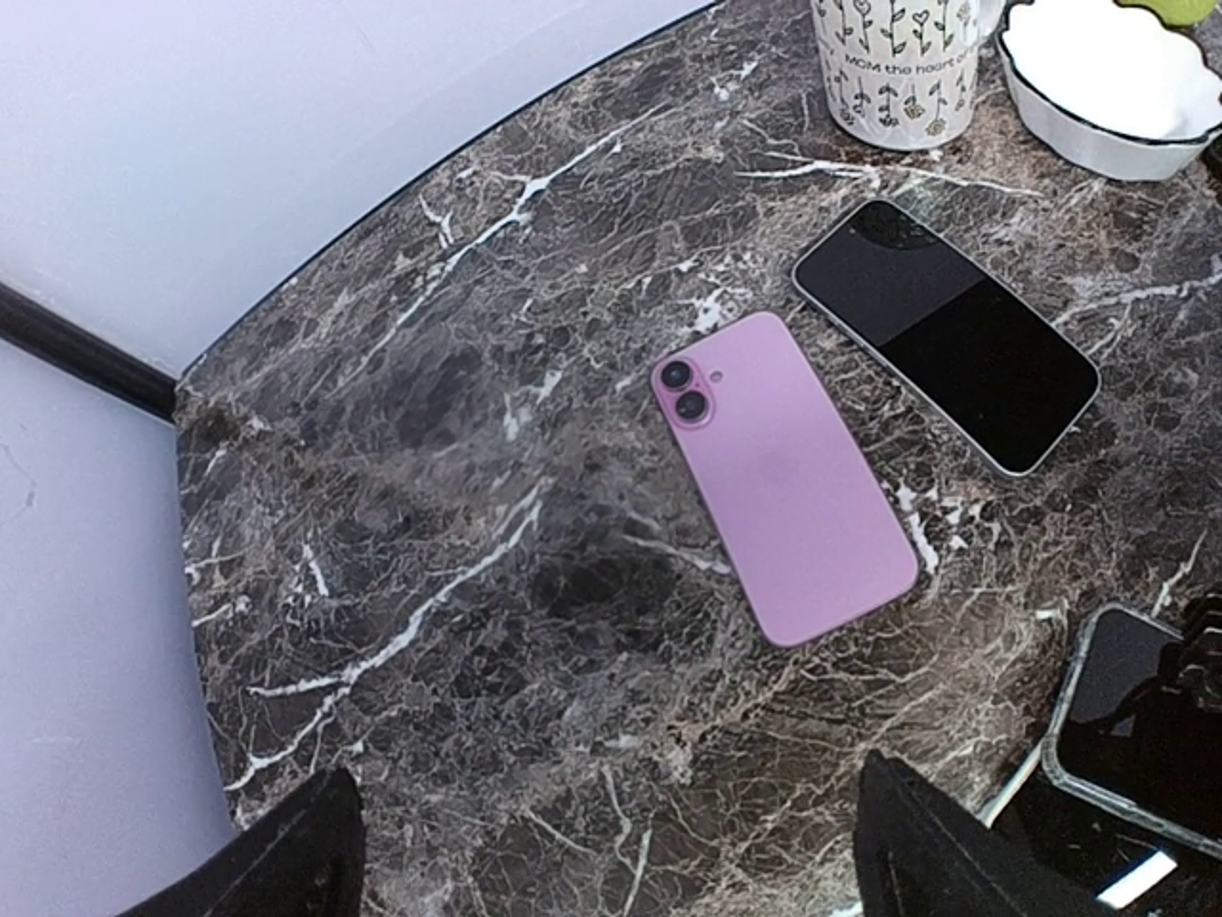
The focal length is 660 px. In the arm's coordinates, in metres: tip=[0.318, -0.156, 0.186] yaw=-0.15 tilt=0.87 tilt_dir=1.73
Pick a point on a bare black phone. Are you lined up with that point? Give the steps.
Bare black phone: pixel (946, 331)
Going straight down, the gripper lands at: (755, 747)
Offset right in the image ≈ 0.105 m
Offset up in the image ≈ 0.166 m
Image right, in the arm's axes = (cos(yaw), sin(yaw)) = (cos(-0.15), sin(-0.15)) = (0.989, -0.149)
Image up, in the arm's axes = (-sin(yaw), cos(yaw)) = (0.149, 0.989)
Move = offset right × image right + offset up × image up = 0.105 × (0.989, -0.149) + 0.166 × (0.149, 0.989) = (0.129, 0.149) m
Goal = tip + move = (0.318, -0.156) + (0.129, 0.149) = (0.447, -0.007) m
Length of the move = √(0.129² + 0.149²) = 0.197 m
Lined up (within 0.02 m)? 0.197 ≥ 0.02, so no
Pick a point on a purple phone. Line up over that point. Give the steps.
Purple phone: pixel (783, 478)
Going straight down, the gripper lands at: (755, 747)
Offset right in the image ≈ 0.022 m
Offset up in the image ≈ 0.110 m
Image right, in the arm's axes = (cos(yaw), sin(yaw)) = (cos(-0.15), sin(-0.15)) = (0.989, -0.149)
Image up, in the arm's axes = (-sin(yaw), cos(yaw)) = (0.149, 0.989)
Move = offset right × image right + offset up × image up = 0.022 × (0.989, -0.149) + 0.110 × (0.149, 0.989) = (0.038, 0.106) m
Goal = tip + move = (0.318, -0.156) + (0.038, 0.106) = (0.356, -0.050) m
Length of the move = √(0.038² + 0.106²) = 0.113 m
Lined up before the move (within 0.02 m)? 0.113 ≥ 0.02, so no
